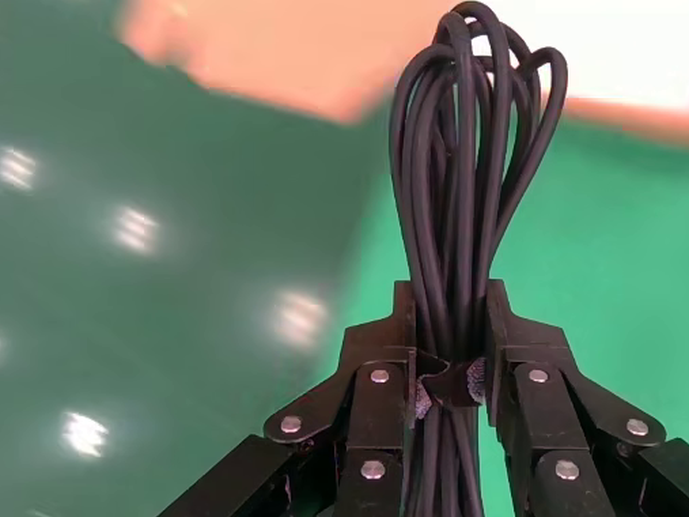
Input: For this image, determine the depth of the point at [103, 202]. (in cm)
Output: ~39.6 cm.
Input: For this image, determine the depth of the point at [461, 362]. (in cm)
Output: ~15.2 cm.
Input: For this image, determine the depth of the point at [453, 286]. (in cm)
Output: ~15.1 cm.
